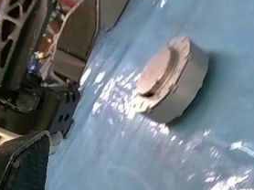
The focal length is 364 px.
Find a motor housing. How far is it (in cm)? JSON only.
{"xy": [173, 83], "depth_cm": 34.7}
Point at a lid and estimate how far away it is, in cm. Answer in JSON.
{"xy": [161, 62], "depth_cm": 37.8}
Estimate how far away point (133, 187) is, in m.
0.387
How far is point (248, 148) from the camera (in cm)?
26.5
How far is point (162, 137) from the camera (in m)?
0.389
